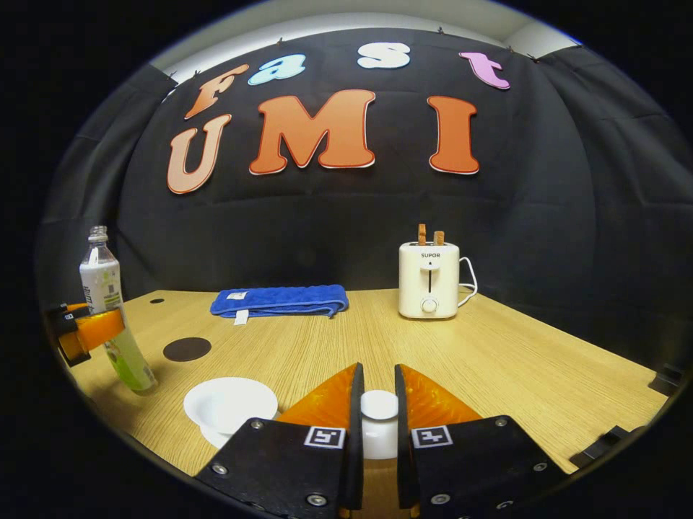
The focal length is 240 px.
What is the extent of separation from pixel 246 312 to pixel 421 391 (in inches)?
21.04

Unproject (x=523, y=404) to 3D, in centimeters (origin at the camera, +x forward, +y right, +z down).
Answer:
(15.2, 19.2, 18.8)

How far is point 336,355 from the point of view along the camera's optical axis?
1.159 feet

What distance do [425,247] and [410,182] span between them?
1.141 ft

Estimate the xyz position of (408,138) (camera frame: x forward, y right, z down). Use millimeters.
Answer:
(667, 197, -470)

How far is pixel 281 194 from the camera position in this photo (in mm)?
703

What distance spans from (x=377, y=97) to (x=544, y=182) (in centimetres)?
70.9

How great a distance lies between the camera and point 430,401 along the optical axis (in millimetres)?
87

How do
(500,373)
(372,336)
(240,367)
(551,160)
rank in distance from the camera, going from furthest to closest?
(551,160), (372,336), (240,367), (500,373)

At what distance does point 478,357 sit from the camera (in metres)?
0.292

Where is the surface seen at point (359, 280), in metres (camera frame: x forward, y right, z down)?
(0.775, 0.044, 0.078)

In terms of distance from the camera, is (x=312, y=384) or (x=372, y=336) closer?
(x=312, y=384)

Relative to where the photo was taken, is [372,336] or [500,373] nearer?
[500,373]

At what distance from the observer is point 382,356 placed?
13.35 inches

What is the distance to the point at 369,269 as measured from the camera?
0.768m

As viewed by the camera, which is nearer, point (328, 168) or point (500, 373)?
point (500, 373)

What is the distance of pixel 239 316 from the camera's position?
519mm

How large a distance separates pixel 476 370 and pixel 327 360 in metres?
0.227

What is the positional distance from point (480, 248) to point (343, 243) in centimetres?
49.8

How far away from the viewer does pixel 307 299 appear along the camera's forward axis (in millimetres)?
608

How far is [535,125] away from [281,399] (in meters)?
1.231

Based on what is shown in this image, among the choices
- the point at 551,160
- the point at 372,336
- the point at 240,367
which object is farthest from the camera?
the point at 551,160

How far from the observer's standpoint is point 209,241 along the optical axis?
0.730 meters
